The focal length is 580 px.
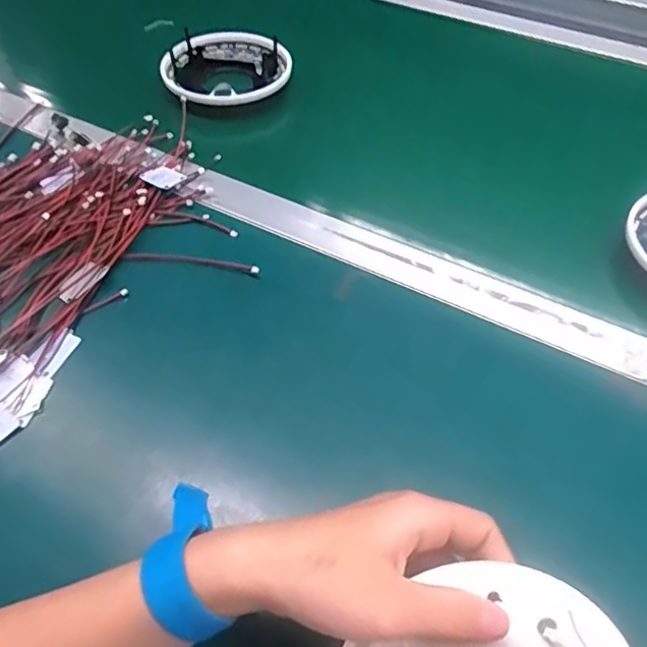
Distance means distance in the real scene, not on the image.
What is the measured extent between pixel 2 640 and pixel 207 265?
282 mm

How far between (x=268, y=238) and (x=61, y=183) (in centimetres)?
18.8

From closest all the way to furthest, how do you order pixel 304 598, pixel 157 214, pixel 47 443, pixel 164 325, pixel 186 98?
pixel 304 598 < pixel 47 443 < pixel 164 325 < pixel 157 214 < pixel 186 98

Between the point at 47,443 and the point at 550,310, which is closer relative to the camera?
the point at 47,443

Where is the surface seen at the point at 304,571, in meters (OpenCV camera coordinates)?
(-0.007, 0.095, 0.223)

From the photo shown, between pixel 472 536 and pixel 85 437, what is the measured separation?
24.9 cm

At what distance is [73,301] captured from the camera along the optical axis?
0.423m

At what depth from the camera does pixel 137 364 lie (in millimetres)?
405

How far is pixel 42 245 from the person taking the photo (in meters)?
0.448

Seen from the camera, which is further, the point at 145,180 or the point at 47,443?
the point at 145,180

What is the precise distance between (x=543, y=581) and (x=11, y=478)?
0.298 meters

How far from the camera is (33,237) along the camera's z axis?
0.452 m

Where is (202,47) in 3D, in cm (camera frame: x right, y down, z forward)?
(-12.9, -29.6, 62.3)

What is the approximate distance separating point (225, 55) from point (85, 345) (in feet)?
1.246

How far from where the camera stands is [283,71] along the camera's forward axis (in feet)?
1.980

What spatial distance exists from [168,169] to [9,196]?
0.134 m

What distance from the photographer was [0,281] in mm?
430

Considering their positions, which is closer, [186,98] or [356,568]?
[356,568]

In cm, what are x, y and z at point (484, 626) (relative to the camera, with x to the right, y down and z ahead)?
(6.2, 11.6, 22.4)

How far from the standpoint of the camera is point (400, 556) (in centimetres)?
23.4

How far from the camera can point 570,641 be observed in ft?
0.755

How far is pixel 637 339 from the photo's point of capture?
412 millimetres

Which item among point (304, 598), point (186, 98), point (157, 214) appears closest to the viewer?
point (304, 598)
